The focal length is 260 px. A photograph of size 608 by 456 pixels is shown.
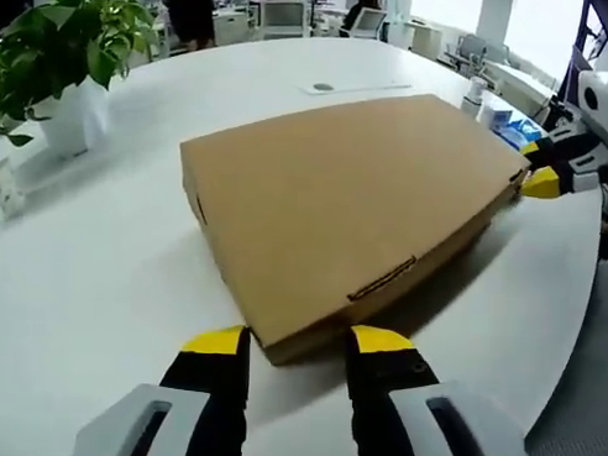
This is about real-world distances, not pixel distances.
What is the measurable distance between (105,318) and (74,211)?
0.172m

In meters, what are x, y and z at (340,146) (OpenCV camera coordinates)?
(0.025, -0.055, 0.170)

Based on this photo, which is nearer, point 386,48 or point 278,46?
point 278,46

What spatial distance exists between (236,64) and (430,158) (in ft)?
2.050

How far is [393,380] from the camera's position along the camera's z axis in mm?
70

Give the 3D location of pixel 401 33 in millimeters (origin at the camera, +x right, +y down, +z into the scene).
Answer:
(1700, -3299, 3354)

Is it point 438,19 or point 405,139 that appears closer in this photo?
point 405,139

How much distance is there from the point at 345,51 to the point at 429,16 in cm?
518.6

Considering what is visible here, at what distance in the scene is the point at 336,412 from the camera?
0.482 ft

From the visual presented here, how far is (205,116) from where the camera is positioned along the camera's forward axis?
0.382 m

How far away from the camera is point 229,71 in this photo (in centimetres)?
54.7

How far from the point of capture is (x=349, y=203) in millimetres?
138

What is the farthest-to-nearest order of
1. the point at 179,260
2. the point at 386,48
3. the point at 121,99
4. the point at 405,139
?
1. the point at 386,48
2. the point at 121,99
3. the point at 179,260
4. the point at 405,139

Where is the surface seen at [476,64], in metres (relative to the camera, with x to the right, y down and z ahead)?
(2.817, -2.570, 2.913)

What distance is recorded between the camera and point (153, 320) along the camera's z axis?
177 millimetres

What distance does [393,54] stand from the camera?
0.786 meters

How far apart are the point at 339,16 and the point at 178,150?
4097 millimetres

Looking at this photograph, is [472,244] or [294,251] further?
[472,244]

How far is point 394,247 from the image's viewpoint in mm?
121

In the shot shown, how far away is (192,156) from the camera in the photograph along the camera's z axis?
15.9 centimetres

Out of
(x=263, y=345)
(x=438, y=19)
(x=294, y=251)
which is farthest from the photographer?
(x=438, y=19)

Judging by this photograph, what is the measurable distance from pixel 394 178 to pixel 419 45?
5.235m

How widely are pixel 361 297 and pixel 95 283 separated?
0.784 feet
